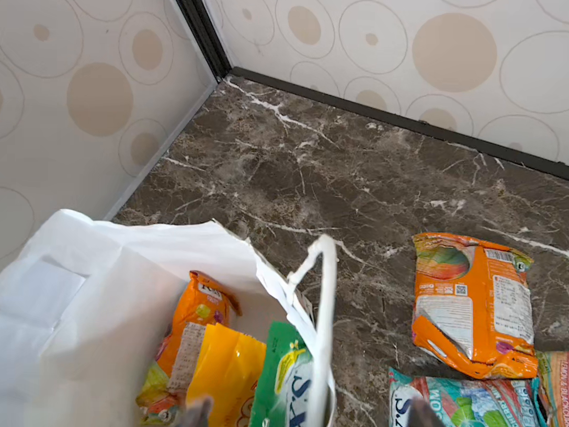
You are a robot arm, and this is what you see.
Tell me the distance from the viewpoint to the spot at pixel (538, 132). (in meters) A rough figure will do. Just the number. 0.45
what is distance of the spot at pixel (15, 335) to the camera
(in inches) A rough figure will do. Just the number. 9
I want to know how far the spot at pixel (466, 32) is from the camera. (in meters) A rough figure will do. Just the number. 0.41
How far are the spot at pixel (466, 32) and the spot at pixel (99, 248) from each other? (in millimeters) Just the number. 442
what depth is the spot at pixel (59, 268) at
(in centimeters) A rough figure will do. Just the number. 25
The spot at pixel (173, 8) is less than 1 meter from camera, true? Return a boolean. True
